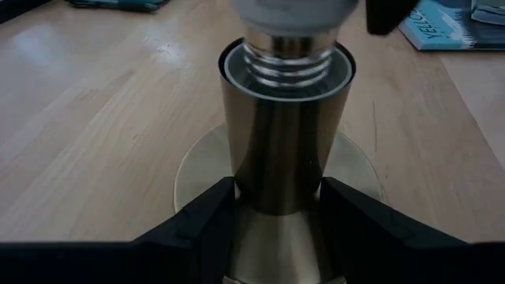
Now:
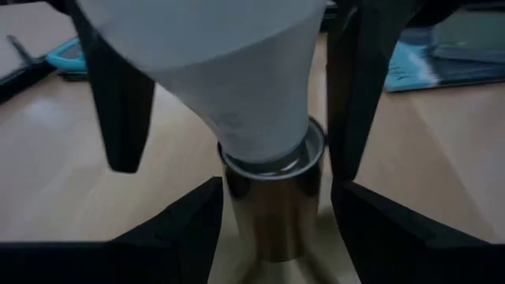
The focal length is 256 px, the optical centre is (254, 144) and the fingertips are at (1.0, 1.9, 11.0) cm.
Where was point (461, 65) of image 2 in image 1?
[500, 30]
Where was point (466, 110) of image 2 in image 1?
[498, 76]
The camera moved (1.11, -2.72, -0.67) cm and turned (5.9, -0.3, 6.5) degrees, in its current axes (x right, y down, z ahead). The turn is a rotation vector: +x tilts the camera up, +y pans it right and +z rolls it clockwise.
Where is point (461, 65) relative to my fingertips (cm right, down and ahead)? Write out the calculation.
Same point in image 1: (500, 30)
Lens distortion: small
Without the rotation = (500, 30) rotated by (-5.9, 0.3, -6.5) degrees = (479, 34)
Shift in y = 34 - 65 = -31 px
Pixels from centre = 34 - 144 = -110 px
Depth = (focal length × move down - pixels from centre × move ahead) / shift = (256 × (-2.72) - (-110) × (-0.67)) / (-31) = (-696.32 - 73.7) / (-31) = -770.02 / (-31) = 24.8 cm
Right of the camera ≈ 20.4 cm
Down from the camera ≈ -7.8 cm
From the fingertips = (right, down, depth) - fingertips = (20.4, -7.8, 24.8) - (1.0, 1.9, 11.0) = (19.4, -9.7, 13.8) cm
If I closed now, would that point be between the fingertips? no
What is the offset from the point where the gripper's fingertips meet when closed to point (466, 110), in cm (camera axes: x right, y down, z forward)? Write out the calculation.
Same point in image 1: (498, 76)
Lens distortion: small
Without the rotation = (498, 76) rotated by (-5.9, 0.3, -6.5) degrees = (486, 77)
Shift in y = 77 - 110 = -33 px
Pixels from centre = 77 - 144 = -67 px
Depth = (focal length × move down - pixels from centre × move ahead) / shift = (256 × (-2.72) - (-67) × (-0.67)) / (-33) = (-696.32 - 44.89) / (-33) = -741.21 / (-33) = 22.5 cm
Right of the camera ≈ 18.9 cm
Down from the camera ≈ -3.0 cm
From the fingertips = (right, down, depth) - fingertips = (18.9, -3.0, 22.5) - (1.0, 1.9, 11.0) = (17.9, -4.9, 11.5) cm
If I closed now, would that point be between the fingertips? no
